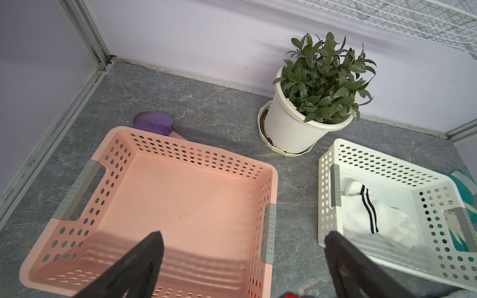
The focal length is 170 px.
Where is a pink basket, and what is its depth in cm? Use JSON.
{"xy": [181, 206], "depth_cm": 32.4}
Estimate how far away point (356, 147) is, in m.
0.39
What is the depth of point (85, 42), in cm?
42.2
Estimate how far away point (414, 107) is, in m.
0.53
